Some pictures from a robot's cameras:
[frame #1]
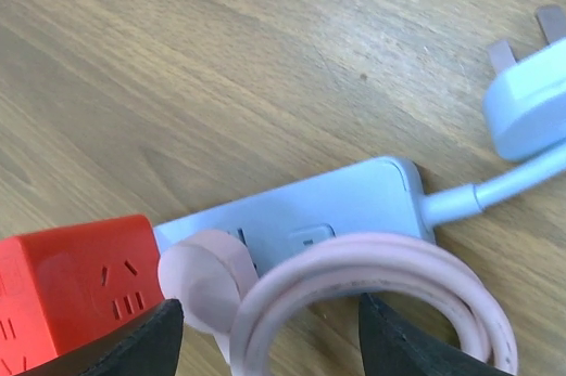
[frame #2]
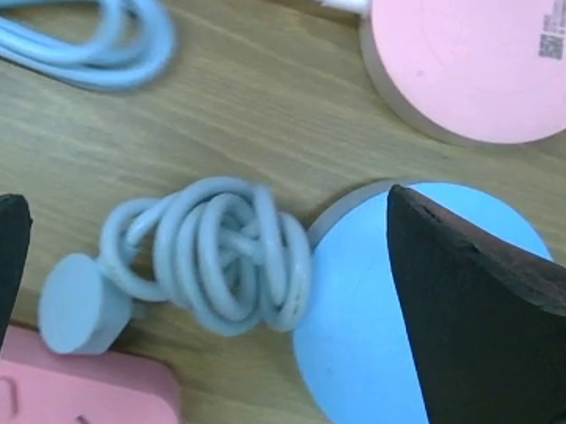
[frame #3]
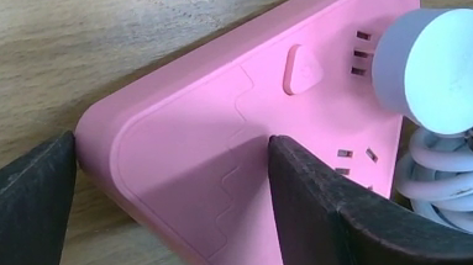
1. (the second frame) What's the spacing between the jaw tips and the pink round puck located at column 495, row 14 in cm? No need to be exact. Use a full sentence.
The separation between the fingertips and the pink round puck located at column 495, row 14 measures 16 centimetres.
